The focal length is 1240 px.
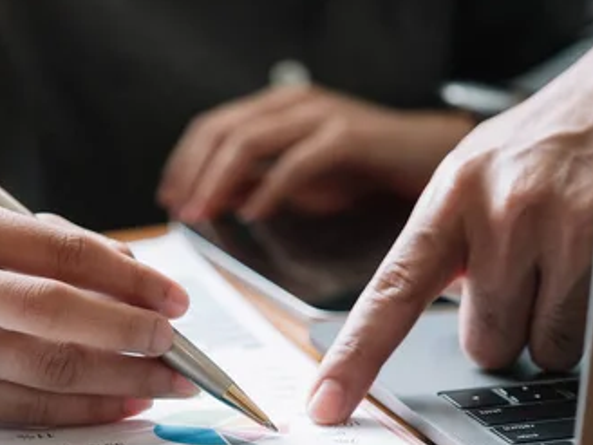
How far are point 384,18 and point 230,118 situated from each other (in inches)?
12.9

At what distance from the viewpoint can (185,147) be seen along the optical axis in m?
1.04

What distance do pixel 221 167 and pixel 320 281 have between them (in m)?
0.23

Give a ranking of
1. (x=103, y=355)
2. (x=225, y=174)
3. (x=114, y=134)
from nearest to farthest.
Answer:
(x=103, y=355), (x=225, y=174), (x=114, y=134)

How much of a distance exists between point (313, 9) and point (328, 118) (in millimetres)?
268

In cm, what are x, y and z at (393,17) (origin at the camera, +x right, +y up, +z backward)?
(10, 21, -129)

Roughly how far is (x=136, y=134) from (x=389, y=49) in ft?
0.94

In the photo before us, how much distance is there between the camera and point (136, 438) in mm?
516

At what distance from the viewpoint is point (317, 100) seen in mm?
1052

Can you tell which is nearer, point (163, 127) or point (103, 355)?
point (103, 355)

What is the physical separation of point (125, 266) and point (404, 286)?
13 cm

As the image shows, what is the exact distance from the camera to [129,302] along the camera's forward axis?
53cm

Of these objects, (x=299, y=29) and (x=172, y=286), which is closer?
(x=172, y=286)

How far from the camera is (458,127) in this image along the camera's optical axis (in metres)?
1.08

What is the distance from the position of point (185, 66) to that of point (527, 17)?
43cm

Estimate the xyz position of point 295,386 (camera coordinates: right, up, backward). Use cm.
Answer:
(0, -8, -60)

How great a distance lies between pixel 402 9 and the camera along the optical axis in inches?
50.7

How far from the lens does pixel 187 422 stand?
0.54m

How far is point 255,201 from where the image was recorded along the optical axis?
38.5 inches

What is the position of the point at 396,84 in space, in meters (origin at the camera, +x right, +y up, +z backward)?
(0.10, 0.14, -1.28)

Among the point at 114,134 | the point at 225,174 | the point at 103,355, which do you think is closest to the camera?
the point at 103,355

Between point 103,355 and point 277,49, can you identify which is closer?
point 103,355

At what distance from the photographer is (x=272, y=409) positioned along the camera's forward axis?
0.56m
